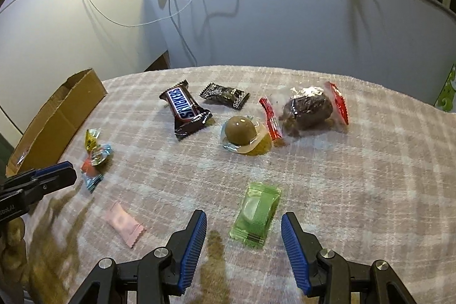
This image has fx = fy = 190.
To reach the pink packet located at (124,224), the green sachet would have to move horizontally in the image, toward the left.
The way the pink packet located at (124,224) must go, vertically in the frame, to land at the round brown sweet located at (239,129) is up.
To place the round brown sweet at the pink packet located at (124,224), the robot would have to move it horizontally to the left in the image.
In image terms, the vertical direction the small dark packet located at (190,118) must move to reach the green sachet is down.
